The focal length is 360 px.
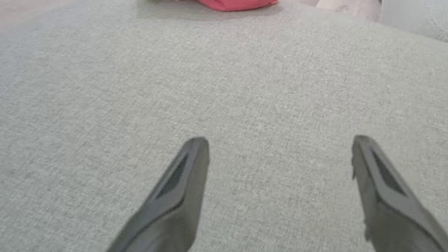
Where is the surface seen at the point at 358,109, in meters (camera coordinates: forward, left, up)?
(0.271, -0.105, 0.013)

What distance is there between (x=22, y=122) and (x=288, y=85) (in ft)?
0.61

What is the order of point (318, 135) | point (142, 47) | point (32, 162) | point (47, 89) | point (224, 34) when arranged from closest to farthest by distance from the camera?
point (32, 162) → point (318, 135) → point (47, 89) → point (142, 47) → point (224, 34)

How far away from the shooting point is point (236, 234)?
19.5 cm

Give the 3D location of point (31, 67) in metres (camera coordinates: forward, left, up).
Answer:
(0.295, 0.144, 0.045)

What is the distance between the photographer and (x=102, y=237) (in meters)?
0.20

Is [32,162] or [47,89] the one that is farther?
[47,89]

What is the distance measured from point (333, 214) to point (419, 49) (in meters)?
0.28

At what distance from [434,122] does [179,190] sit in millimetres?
252

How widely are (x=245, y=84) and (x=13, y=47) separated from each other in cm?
19.9

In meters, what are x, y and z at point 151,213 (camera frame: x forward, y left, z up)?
(0.081, 0.015, -0.019)

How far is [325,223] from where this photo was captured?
0.654 ft

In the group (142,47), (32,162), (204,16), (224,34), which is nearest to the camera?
(32,162)

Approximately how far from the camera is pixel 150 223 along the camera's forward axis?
79 millimetres

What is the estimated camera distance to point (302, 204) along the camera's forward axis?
20.7 cm

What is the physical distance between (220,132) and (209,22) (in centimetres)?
16.9

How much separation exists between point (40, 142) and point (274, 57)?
19.4 cm

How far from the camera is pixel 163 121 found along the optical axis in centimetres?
25.2

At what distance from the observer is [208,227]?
0.20m

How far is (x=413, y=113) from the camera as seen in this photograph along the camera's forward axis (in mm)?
272

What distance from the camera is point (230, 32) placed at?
35.6cm

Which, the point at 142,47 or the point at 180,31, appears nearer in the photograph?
the point at 142,47
